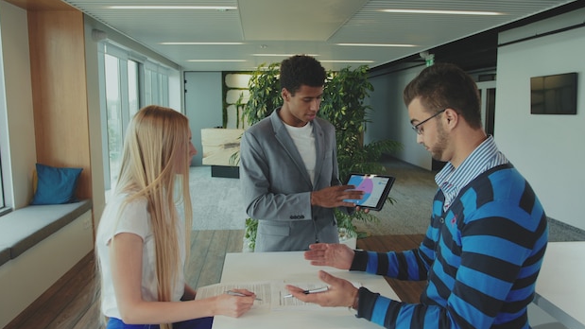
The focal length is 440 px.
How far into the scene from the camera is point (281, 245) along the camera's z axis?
2261mm

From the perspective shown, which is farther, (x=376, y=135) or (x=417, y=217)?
(x=376, y=135)

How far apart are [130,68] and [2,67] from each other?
4792 mm

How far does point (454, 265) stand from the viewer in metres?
1.18

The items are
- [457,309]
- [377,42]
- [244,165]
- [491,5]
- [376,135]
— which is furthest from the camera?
[376,135]

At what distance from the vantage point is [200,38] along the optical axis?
6936mm

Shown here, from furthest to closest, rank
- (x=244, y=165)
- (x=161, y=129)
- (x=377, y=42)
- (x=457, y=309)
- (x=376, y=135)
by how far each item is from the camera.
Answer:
(x=376, y=135)
(x=377, y=42)
(x=244, y=165)
(x=161, y=129)
(x=457, y=309)

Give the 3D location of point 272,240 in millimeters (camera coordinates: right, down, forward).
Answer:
(-101, 387, 2257)

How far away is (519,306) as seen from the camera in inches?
44.1

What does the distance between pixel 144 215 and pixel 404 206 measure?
20.9ft

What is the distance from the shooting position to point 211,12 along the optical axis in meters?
4.98

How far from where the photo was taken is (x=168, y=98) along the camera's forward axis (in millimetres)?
11891

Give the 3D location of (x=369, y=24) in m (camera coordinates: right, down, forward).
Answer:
(0.98, -1.79, 5.68)

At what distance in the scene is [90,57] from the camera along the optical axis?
498cm

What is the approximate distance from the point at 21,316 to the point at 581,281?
3545 millimetres

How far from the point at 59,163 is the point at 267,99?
2484mm

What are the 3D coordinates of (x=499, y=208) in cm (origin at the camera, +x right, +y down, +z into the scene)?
(48, 10, 104)

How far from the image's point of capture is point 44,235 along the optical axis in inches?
144

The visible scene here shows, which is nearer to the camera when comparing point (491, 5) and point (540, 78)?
point (491, 5)

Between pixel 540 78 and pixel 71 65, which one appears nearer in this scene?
pixel 71 65

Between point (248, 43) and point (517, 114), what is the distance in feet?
14.7

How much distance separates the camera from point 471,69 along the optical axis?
36.4 feet

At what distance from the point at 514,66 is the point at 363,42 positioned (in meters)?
2.35
